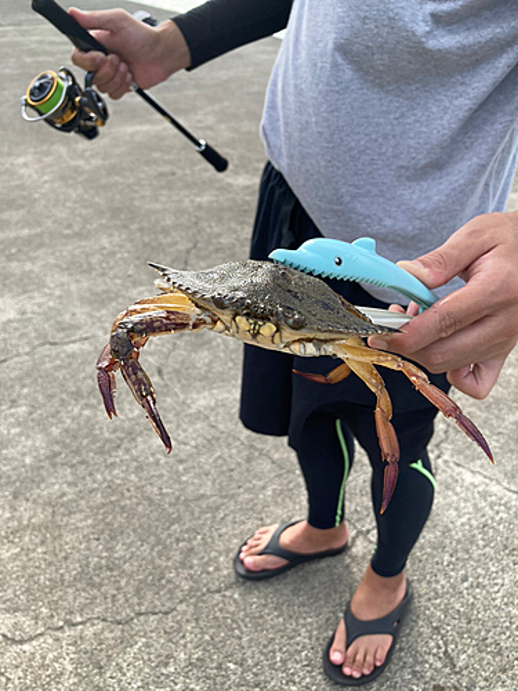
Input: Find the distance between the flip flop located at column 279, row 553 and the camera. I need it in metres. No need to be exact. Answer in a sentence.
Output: Measured from the camera, the flip flop located at column 279, row 553 is 1.9 m away.
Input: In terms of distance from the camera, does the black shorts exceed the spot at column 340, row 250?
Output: yep
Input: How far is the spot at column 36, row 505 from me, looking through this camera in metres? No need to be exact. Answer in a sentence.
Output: The distance from the camera to the spot at column 36, row 505 is 2.0 m.
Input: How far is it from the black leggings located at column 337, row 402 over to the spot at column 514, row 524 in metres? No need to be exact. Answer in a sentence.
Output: The distance from the black leggings located at column 337, row 402 to the spot at column 514, row 524 is 0.6 m.
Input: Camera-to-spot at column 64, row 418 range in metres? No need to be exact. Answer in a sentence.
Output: The spot at column 64, row 418 appears at a camera distance of 2.2 m.
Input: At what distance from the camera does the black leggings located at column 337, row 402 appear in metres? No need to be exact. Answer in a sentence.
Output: Along the camera's viewing axis, the black leggings located at column 337, row 402 are 1.5 m out.
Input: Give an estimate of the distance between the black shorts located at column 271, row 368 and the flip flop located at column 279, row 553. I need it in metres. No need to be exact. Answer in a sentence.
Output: Measured point to point, the black shorts located at column 271, row 368 and the flip flop located at column 279, row 553 are 0.4 m apart.
